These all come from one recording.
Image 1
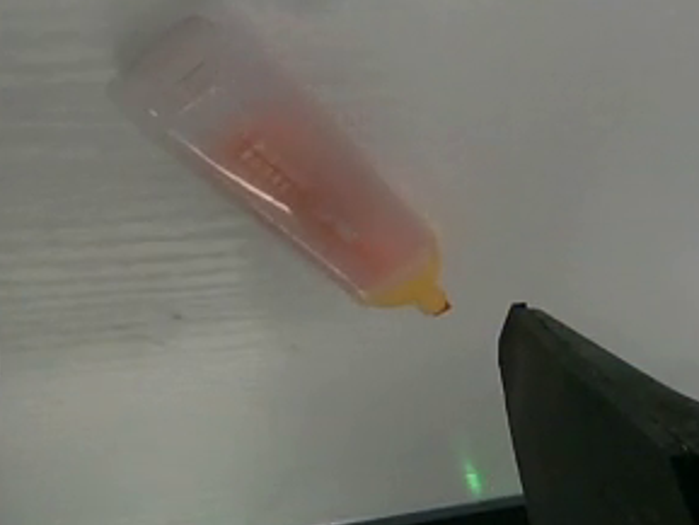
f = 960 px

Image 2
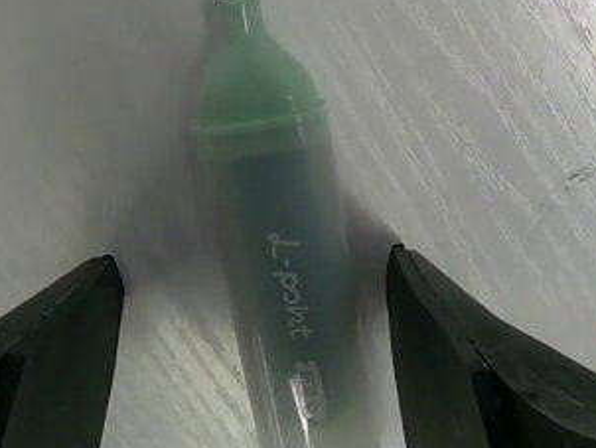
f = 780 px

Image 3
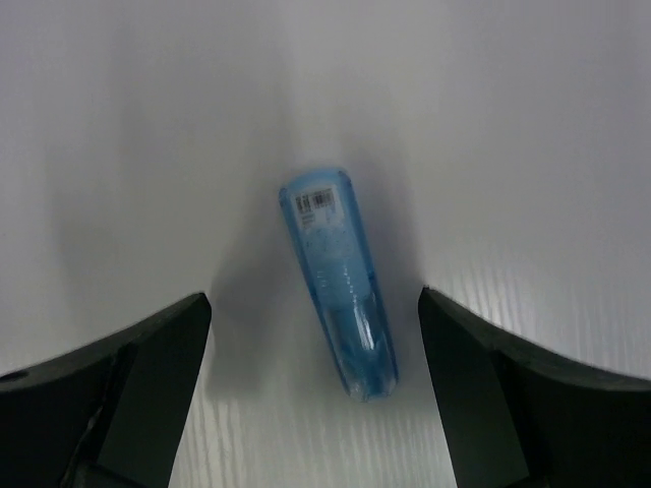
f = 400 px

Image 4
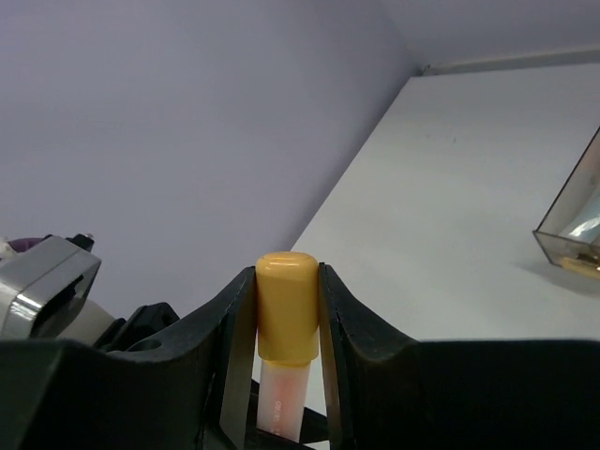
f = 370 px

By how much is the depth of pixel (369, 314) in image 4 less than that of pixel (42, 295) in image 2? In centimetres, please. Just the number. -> 2.6
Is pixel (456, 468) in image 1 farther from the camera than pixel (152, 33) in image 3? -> Yes
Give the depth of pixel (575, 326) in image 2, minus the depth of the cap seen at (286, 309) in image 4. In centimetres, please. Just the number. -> 2.3
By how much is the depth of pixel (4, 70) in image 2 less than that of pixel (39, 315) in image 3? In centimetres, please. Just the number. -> 2.5
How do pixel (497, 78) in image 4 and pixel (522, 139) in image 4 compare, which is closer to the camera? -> pixel (522, 139) in image 4
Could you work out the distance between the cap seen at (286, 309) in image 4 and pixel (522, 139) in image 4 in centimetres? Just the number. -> 46.6
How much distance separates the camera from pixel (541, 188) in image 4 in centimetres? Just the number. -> 41.7
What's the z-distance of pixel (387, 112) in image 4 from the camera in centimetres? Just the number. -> 69.7
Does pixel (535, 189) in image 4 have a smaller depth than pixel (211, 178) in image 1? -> No
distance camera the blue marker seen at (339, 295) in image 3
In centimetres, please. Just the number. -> 14.1
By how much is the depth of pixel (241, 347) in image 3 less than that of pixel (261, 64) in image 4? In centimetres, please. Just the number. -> 41.4
